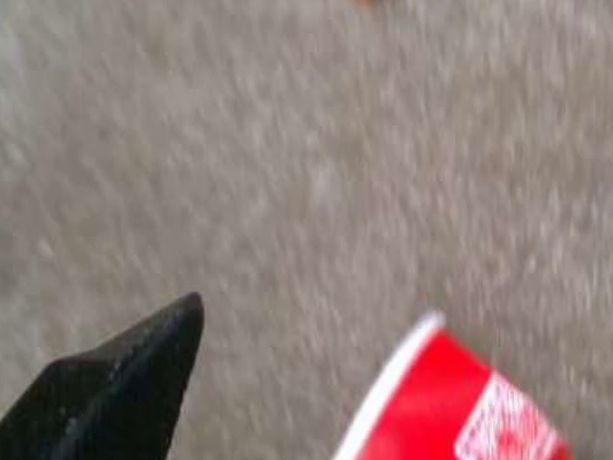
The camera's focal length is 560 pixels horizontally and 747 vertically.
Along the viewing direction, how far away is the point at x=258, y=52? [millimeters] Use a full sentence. The distance from the camera to the point at x=258, y=52 is 269 mm.
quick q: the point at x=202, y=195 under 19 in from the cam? yes
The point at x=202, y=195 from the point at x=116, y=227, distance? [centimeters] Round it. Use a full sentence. The point at x=202, y=195 and the point at x=116, y=227 are 3 cm apart.
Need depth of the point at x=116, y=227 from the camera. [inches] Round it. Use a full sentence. The camera sees the point at x=116, y=227 at a depth of 9 in.
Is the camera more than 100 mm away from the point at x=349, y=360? yes
